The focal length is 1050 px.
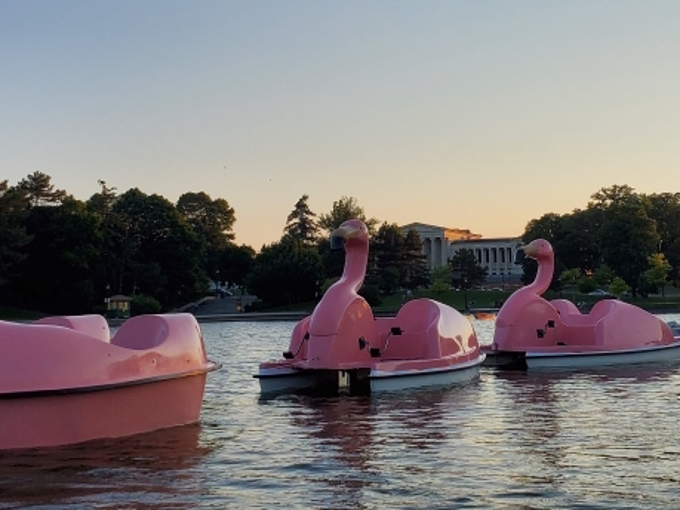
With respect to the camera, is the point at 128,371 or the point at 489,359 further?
the point at 489,359

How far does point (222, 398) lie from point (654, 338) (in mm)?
11760

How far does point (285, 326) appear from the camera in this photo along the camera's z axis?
2491 inches

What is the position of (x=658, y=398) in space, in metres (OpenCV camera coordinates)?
(5.27, 2.37, 17.09)

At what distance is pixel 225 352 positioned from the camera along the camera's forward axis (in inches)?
1381

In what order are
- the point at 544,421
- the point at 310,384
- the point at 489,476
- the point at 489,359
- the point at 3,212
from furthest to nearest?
1. the point at 3,212
2. the point at 489,359
3. the point at 310,384
4. the point at 544,421
5. the point at 489,476

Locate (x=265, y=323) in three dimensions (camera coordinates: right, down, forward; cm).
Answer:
(-489, 458, 7013)

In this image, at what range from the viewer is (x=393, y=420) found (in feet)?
47.7

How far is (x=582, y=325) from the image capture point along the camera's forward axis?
24.5m

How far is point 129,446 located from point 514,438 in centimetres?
452

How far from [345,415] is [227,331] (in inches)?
1641

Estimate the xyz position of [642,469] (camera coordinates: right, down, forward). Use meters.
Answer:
(2.95, 2.09, 10.10)

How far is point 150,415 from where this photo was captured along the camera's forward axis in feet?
41.5

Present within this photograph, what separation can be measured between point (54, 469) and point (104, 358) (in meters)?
1.62

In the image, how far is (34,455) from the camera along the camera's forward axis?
10.9m

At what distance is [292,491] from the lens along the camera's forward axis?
30.8 ft

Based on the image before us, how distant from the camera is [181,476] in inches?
397

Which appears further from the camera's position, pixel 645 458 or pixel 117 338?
pixel 117 338

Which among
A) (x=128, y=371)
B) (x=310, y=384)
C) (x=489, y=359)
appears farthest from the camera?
(x=489, y=359)

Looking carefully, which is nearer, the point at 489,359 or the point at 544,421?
the point at 544,421

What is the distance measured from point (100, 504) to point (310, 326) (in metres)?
9.73

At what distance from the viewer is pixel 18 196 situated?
7895 centimetres

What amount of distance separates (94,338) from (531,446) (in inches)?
198
